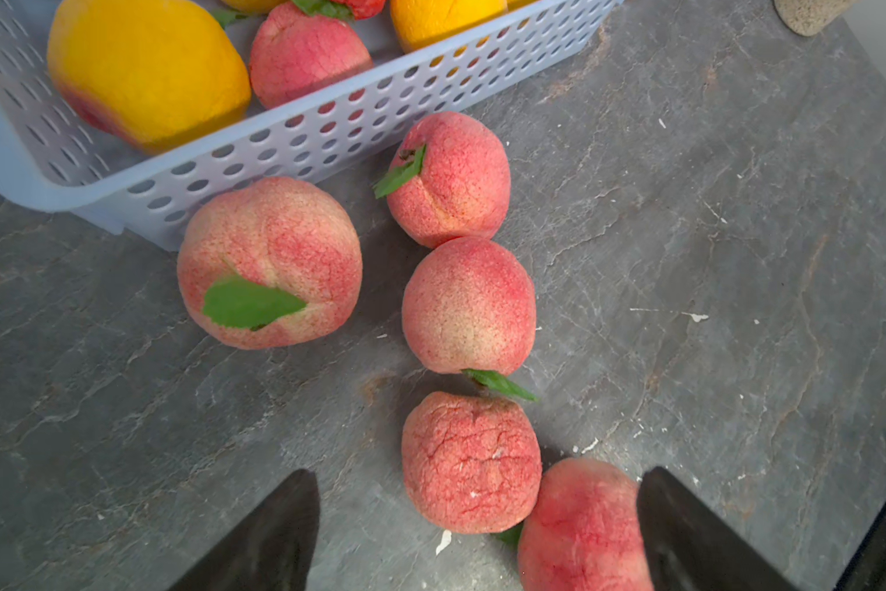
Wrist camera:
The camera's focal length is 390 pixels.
from the fingertips, is the cracked pink peach under 0.1 m away
a) No
b) Yes
Answer: b
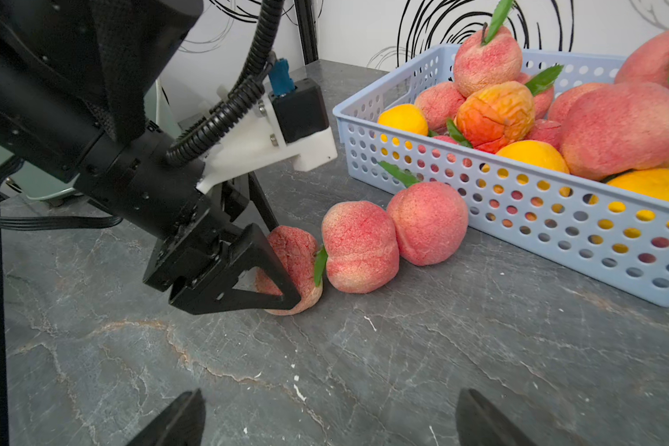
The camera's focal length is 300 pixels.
from the fingertips, is the basket at (556, 228) under 0.4 m away
a) No
b) Yes
Answer: b
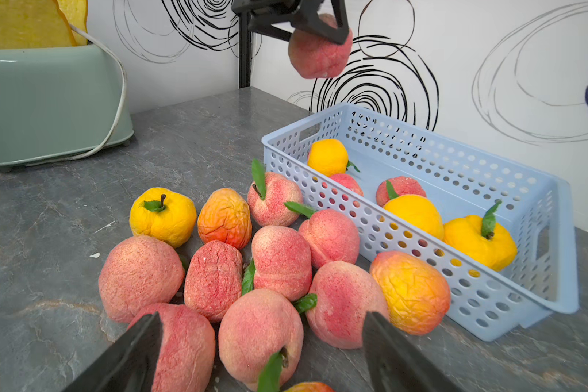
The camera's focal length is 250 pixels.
from the fingertips, is the basket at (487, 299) under 0.49 m away
a) Yes
b) No
Answer: a
